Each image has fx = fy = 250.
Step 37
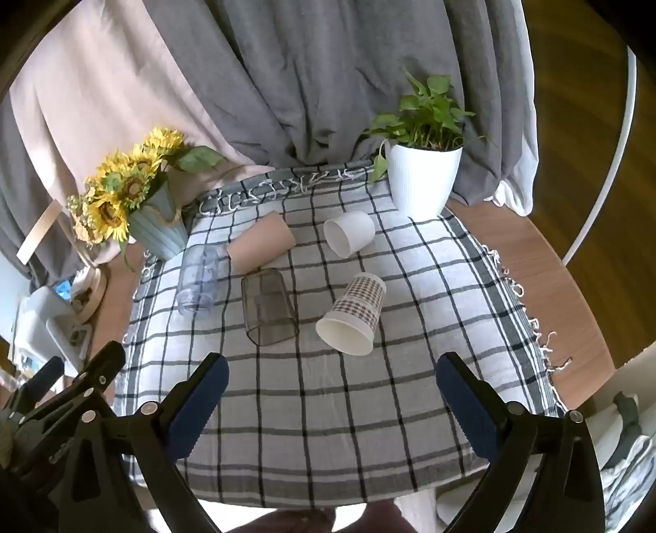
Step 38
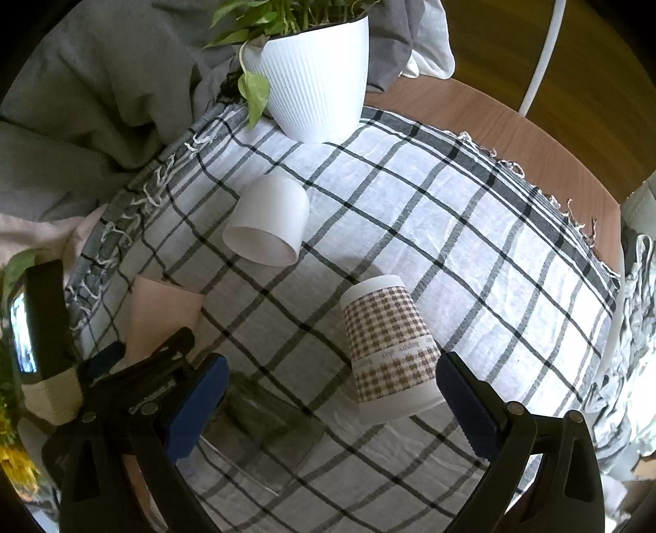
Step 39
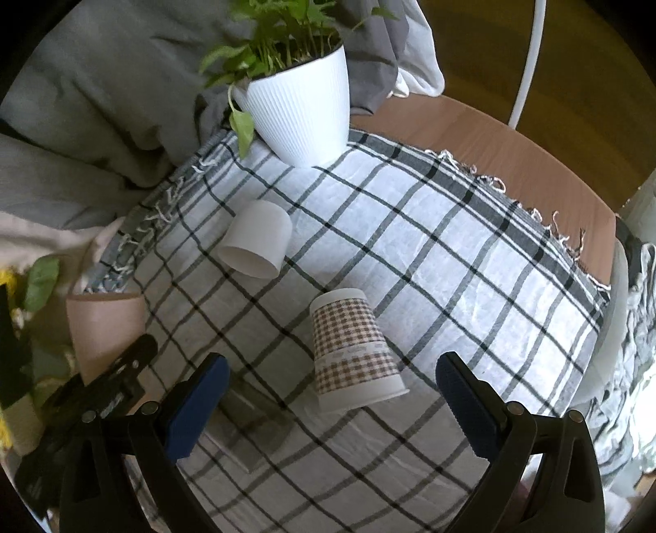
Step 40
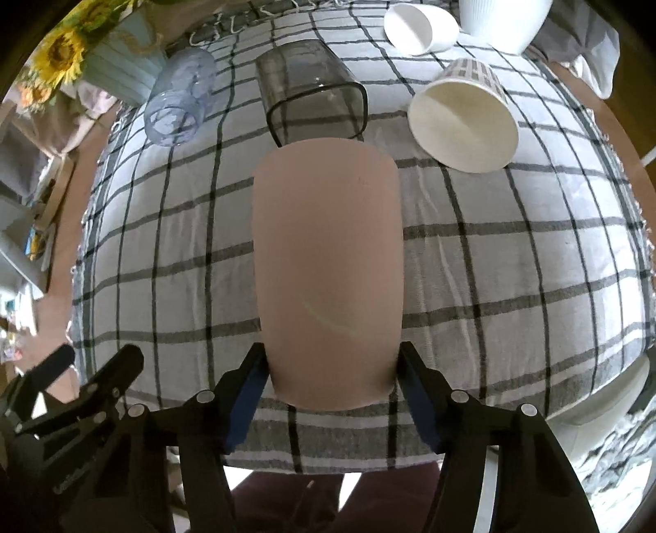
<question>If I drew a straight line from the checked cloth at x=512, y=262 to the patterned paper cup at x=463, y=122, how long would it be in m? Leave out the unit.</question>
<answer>0.100</answer>
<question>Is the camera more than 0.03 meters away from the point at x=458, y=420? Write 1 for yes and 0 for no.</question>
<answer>1</answer>
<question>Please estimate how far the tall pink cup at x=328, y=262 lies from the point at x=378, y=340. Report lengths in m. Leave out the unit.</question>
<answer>0.036</answer>
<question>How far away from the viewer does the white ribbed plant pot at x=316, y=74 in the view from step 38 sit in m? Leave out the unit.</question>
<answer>0.175</answer>
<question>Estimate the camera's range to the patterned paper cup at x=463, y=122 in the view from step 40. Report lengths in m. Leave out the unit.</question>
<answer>0.126</answer>
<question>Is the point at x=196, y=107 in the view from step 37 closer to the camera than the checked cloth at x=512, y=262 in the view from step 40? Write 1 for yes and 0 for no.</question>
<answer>0</answer>
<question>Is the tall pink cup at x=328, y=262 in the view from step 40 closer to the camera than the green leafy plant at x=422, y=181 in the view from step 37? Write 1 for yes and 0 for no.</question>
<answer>1</answer>
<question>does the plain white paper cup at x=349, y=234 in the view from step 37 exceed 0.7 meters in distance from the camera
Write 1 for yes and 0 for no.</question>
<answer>0</answer>
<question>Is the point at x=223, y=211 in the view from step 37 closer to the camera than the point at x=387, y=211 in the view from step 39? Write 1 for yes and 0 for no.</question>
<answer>0</answer>
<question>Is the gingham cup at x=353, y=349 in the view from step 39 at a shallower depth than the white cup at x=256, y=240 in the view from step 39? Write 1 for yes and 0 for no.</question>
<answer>1</answer>
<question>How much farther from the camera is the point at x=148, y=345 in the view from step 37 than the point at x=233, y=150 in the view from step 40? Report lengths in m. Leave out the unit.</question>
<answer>0.177</answer>
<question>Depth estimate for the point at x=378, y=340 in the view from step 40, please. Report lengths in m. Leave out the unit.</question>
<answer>0.094</answer>
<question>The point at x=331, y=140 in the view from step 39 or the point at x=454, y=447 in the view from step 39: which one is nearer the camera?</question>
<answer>point at x=454, y=447 in the view from step 39</answer>
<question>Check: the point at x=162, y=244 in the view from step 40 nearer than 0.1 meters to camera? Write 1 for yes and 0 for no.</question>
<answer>0</answer>
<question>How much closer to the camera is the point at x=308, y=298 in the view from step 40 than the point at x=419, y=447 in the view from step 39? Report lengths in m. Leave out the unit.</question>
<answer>0.100</answer>
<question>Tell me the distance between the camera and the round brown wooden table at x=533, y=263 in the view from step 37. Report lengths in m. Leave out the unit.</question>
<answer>0.372</answer>
